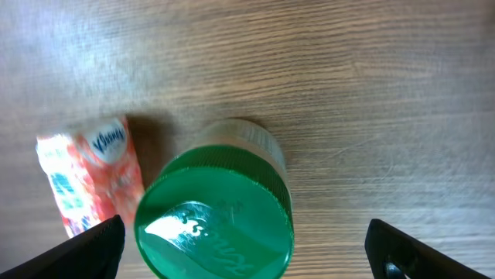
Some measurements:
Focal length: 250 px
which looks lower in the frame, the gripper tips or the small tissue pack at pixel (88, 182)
The gripper tips.

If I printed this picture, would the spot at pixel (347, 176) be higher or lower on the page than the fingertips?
Higher.

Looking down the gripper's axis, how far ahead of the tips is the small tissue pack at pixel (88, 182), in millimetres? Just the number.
41

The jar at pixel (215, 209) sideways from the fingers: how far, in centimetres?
left: 1.1

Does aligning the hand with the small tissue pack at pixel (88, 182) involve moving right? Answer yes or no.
No.

